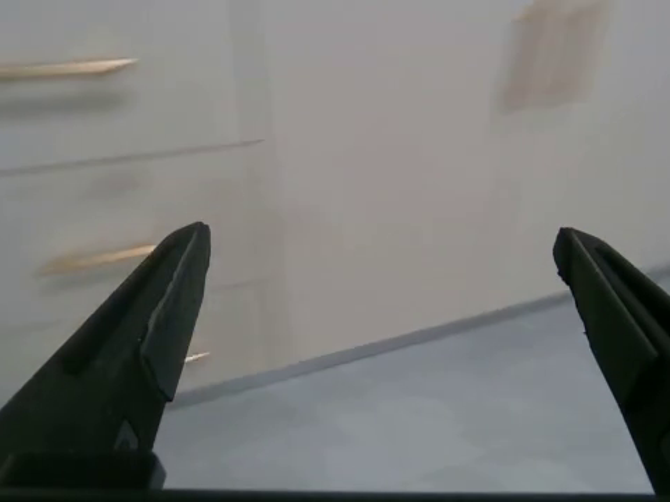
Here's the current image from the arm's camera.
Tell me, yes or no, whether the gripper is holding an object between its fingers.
No, nothing is held.
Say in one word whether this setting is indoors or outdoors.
Indoors
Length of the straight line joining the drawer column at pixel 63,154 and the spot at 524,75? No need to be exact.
24 inches
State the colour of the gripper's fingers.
The gripper's fingers are black.
